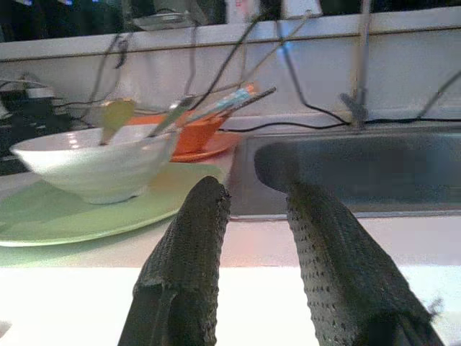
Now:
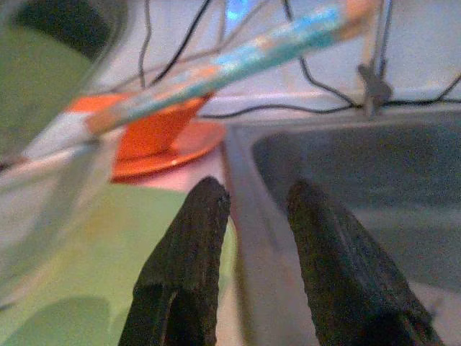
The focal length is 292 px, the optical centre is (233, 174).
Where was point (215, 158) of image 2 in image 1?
[229, 155]
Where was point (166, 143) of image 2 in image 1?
[199, 144]
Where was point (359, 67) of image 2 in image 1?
[341, 96]
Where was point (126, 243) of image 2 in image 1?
[174, 183]
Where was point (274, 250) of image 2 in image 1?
[243, 188]
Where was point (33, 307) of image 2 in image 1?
[138, 197]
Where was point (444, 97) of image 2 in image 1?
[421, 117]
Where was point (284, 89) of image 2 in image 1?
[290, 111]
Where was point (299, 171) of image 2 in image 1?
[296, 170]
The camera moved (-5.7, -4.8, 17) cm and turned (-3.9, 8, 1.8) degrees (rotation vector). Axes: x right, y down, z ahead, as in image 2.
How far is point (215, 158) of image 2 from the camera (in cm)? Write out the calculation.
In image 1: (229, 155)
Lens distortion: small
With the camera's turn undone = (229, 155) rotated by (3.9, -8, -1.8) degrees = (187, 135)
Disparity in x = 187 - 215 = -28 px
Pixels from centre = 187 - 233 = -46 px
Depth = (focal length × move right - pixels from centre × move ahead) / disparity = (292 × (-5.7) - (-46) × 17) / (-28) = (-1664.4 - (-782)) / (-28) = -882.4 / (-28) = 31.5 cm
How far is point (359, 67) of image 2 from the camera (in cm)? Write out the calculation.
In image 1: (341, 96)
Lens distortion: small
With the camera's turn undone = (341, 96) rotated by (3.9, -8, -1.8) degrees = (296, 75)
Disparity in x = 296 - 359 = -63 px
Pixels from centre = 296 - 233 = 63 px
Depth = (focal length × move right - pixels from centre × move ahead) / disparity = (292 × (-5.7) - 63 × 17) / (-63) = (-1664.4 - 1071) / (-63) = -2735.4 / (-63) = 43.4 cm
